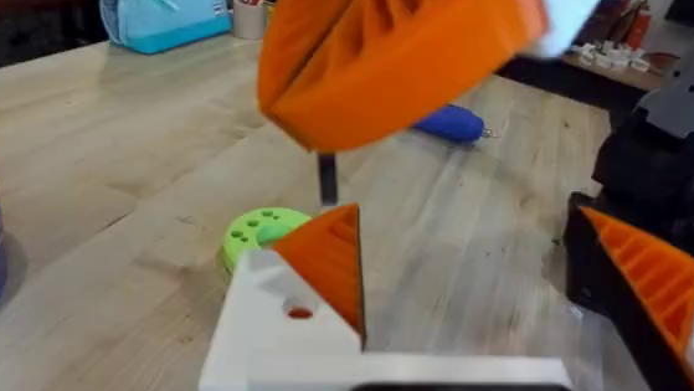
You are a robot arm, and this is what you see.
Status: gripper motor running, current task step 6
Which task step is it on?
Step 6
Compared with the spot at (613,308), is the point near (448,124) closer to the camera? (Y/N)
N.
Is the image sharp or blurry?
Blurry
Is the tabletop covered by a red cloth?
No, it's bare wood.
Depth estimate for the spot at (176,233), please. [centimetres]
39.3
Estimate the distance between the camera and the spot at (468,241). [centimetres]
45.4
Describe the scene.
A pale wooden table is seen from a gripper camera, with orange ribbed fingers and white parts in the foreground. A bright green ring-shaped object with small holes lies on the table, and a blue object with a metal tip is farther back. A light blue pouch and a cup-like container sit near the far edge.
